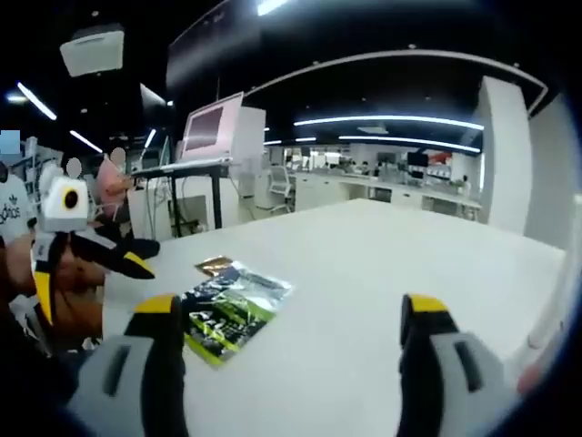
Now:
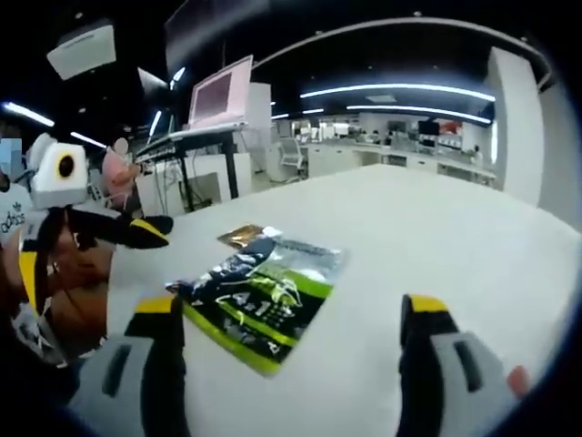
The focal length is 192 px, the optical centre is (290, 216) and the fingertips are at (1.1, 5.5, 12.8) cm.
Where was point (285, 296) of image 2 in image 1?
[238, 317]
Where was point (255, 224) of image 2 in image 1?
[227, 257]
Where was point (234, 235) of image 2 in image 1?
[209, 264]
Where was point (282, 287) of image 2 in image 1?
[237, 309]
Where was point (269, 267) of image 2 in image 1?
[231, 293]
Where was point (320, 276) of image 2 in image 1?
[268, 304]
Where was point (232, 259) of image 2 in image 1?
[204, 284]
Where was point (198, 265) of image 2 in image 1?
[177, 286]
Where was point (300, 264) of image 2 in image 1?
[255, 294]
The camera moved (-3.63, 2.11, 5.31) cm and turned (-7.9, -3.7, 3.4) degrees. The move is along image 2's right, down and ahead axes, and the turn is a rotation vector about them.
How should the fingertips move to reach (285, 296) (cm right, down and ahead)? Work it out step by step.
Same point in image 1: (238, 317)
Lens distortion: too large to triangulate
Depth by eye ≈ 15.8 cm
Right of the camera ≈ -0.4 cm
Down from the camera ≈ 7.0 cm
Offset = (right, down, depth) - fingertips = (-0.4, 7.0, 15.8) - (1.1, 5.5, 12.8) = (-1.5, 1.5, 3.0) cm
Between the fingers? no
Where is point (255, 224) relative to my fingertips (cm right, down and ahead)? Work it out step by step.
Same point in image 1: (227, 257)
Lens distortion: too large to triangulate
Depth by eye ≈ 30.6 cm
Right of the camera = (x - centre x) · depth / focal length = (255 - 290) · 30.6 / 192 = -5.6 cm
Down from the camera = (y - centre y) · depth / focal length = (224 - 216) · 30.6 / 192 = 1.3 cm
Offset = (right, down, depth) - fingertips = (-5.6, 1.3, 30.6) - (1.1, 5.5, 12.8) = (-6.7, -4.2, 17.8) cm
Between the fingers? no
